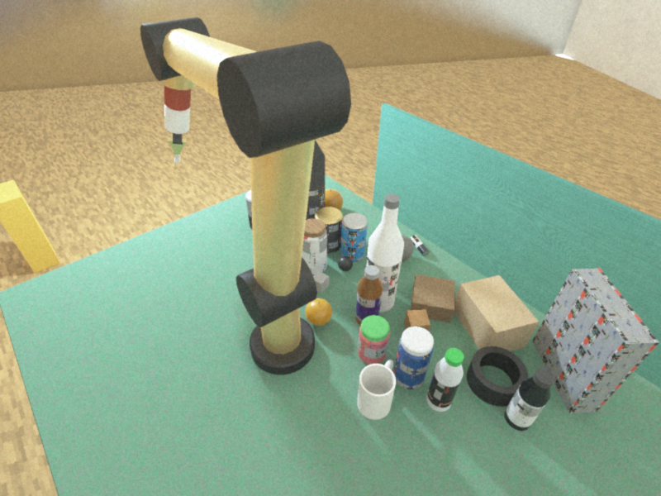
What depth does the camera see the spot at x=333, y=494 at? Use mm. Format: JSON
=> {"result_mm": 679}
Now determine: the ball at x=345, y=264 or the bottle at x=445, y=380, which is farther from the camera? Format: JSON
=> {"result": "ball"}
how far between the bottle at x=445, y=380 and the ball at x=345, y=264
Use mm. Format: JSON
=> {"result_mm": 415}
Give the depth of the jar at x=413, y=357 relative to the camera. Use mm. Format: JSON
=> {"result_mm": 750}
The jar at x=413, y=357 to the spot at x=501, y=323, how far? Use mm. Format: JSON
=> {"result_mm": 223}
